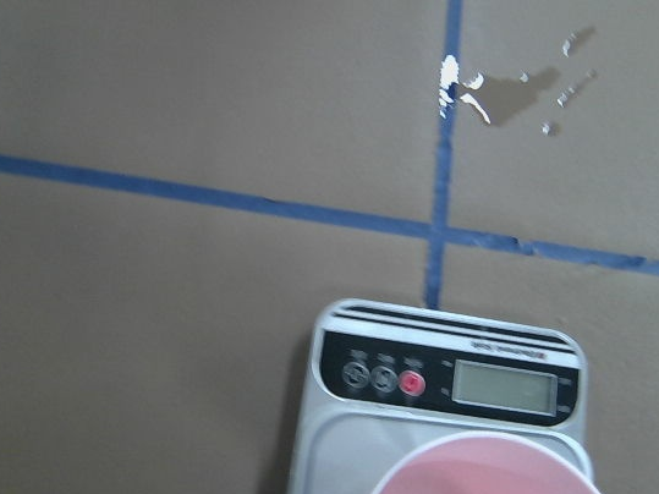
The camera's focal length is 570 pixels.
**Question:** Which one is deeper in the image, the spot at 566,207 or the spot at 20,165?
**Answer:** The spot at 566,207.

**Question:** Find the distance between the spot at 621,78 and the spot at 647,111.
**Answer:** 0.026 m.

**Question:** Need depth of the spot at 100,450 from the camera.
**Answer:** 0.271 m.

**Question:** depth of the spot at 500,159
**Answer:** 0.342 m.

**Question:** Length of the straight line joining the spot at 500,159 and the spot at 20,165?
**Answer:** 0.267 m.

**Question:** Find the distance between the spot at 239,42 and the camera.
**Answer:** 0.330 m.

